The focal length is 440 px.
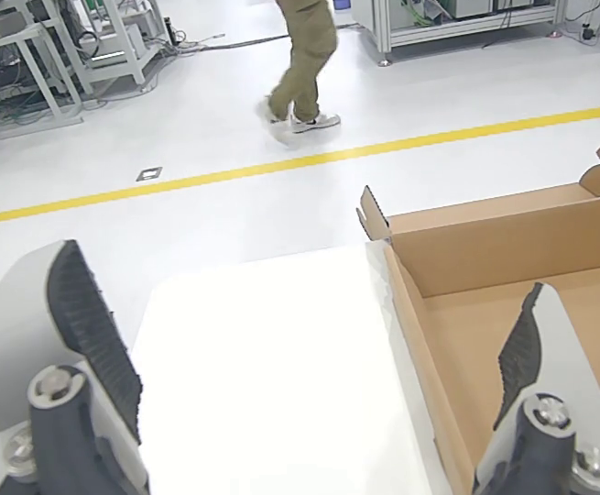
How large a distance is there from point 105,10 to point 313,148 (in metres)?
2.475

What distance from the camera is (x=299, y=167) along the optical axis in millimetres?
2112

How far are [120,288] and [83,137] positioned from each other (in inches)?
70.02

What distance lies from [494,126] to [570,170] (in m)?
0.487

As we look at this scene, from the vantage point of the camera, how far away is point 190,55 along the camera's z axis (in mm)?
4037

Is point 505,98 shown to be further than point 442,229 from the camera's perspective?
Yes

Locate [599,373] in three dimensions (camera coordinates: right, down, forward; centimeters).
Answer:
(22.1, 9.3, 31.1)

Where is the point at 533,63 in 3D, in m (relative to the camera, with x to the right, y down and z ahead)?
(1.378, -1.086, 2.566)

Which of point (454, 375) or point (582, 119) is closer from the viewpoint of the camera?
point (454, 375)

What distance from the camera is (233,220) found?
1.866 m

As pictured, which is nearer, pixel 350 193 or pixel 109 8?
pixel 350 193

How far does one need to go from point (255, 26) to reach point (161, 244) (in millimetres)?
3293

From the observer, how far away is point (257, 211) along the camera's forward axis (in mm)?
1888

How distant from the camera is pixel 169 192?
2150 millimetres

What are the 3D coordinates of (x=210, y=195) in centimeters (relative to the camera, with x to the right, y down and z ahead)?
(-41.6, -24.0, 205.2)

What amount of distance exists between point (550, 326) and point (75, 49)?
4058 millimetres

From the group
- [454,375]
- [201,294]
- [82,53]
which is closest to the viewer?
[454,375]

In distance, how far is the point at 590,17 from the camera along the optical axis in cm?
279.9

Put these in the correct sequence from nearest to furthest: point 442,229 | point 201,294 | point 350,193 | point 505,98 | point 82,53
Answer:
point 442,229 → point 201,294 → point 350,193 → point 505,98 → point 82,53

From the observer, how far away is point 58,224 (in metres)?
2.118

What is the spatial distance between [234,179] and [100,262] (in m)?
0.720

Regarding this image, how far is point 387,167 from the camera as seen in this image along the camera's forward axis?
1974 millimetres

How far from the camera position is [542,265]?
1.298ft
